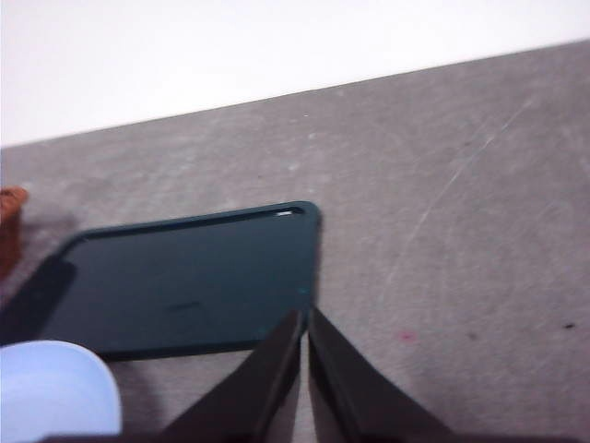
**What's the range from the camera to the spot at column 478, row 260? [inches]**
It's 11.5 inches away.

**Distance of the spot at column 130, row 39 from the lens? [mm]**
The spot at column 130, row 39 sits about 674 millimetres away.

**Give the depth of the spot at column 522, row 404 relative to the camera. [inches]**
The depth is 8.1 inches.

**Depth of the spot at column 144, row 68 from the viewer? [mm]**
It's about 699 millimetres away.

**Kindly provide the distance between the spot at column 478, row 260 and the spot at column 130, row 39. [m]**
I get 0.640 metres.

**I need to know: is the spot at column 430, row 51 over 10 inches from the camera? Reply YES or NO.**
YES

